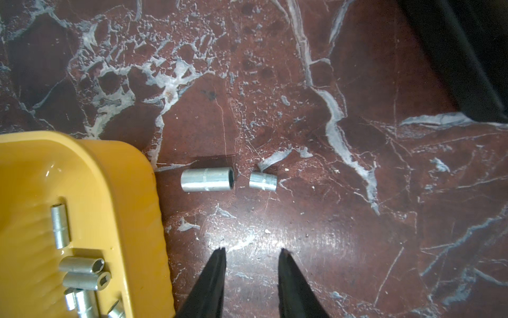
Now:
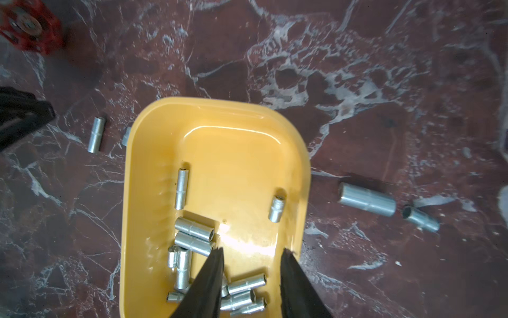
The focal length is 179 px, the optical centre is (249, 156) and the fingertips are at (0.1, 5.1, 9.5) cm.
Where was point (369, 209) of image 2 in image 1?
[210, 189]
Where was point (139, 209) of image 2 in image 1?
out of view
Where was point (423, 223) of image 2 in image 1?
[262, 186]
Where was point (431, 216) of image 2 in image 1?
[270, 175]
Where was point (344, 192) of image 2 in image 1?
[181, 180]
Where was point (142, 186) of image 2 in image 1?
out of view
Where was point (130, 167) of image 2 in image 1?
out of view
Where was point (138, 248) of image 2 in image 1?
out of view
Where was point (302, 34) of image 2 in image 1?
[107, 34]
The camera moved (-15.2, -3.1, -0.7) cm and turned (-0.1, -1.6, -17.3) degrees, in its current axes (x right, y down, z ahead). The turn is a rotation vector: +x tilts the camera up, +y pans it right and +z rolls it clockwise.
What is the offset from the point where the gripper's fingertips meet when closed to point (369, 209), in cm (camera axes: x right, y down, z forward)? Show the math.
Match in image 1: (210, 189)
Lens distortion: small
With the camera's turn undone = (210, 189) rotated by (0.1, 1.6, 17.3) degrees = (207, 176)
Shift in x = 207 − 369 = -162 px
Pixels from centre = 207 − 249 = -42 px
Depth = (focal length × move right − pixels from centre × move ahead) ÷ shift = (179 × (-15.2) − (-42) × (-0.7)) ÷ (-162) = (-2720.8 − 29.4) ÷ (-162) = -2750.2 ÷ (-162) = 17.0 cm
Right of the camera ≈ 11.4 cm
Down from the camera ≈ 4.7 cm
From the fingertips = (right, down, depth) − fingertips = (11.4, 4.7, 17.0) − (0.1, 5.1, 9.5) = (11.3, -0.4, 7.5) cm
Between the fingers? no
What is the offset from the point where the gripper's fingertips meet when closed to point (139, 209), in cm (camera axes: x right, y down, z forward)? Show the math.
Match in image 1: out of view, so can't triangulate
Depth ≈ 18.3 cm
Right of the camera ≈ -11.3 cm
Down from the camera ≈ 5.1 cm
From the fingertips = (right, down, depth) − fingertips = (-11.3, 5.1, 18.3) − (0.1, 5.1, 9.5) = (-11.4, 0.0, 8.8) cm
Between the fingers? no
